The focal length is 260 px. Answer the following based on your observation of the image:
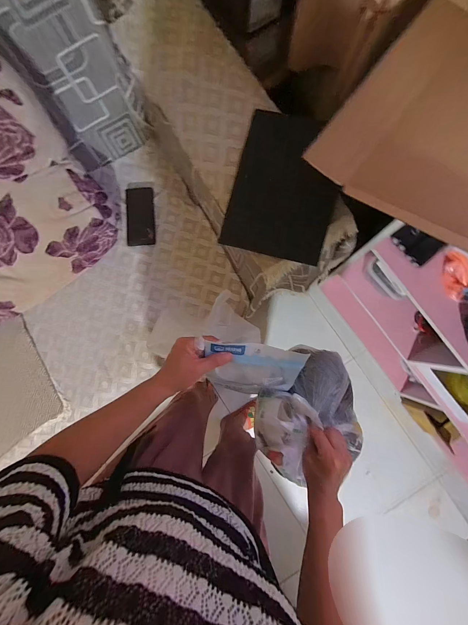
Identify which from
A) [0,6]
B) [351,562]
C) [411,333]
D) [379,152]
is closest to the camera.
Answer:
[379,152]

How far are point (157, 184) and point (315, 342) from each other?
883 millimetres

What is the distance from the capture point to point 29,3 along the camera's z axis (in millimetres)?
569

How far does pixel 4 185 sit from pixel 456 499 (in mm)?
1841

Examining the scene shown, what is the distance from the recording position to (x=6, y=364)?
0.828 meters

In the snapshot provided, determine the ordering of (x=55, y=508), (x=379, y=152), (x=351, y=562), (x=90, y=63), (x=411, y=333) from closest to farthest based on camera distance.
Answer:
(x=55, y=508) < (x=379, y=152) < (x=90, y=63) < (x=411, y=333) < (x=351, y=562)

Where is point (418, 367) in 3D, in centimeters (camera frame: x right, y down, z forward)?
(61.2, 18.3, 86.1)

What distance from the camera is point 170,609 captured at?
0.621 ft

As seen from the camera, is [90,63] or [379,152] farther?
[90,63]

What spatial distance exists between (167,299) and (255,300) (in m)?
0.278

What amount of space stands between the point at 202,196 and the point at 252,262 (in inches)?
11.07

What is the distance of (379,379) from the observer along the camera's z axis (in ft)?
3.629

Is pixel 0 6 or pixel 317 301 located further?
pixel 317 301

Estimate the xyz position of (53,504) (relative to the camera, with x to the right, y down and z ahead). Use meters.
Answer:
(-0.162, 0.173, 0.235)

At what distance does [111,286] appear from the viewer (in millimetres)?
818

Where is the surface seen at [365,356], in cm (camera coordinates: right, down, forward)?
(56.3, 19.0, 110.8)

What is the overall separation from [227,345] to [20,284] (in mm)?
723

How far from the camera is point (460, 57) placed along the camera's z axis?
442 millimetres

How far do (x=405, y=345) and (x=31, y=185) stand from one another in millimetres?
1209

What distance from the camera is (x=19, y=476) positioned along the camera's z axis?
244 mm

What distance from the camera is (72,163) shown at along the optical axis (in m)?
0.719

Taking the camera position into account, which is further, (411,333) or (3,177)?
(411,333)

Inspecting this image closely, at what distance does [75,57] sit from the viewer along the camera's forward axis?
0.657m
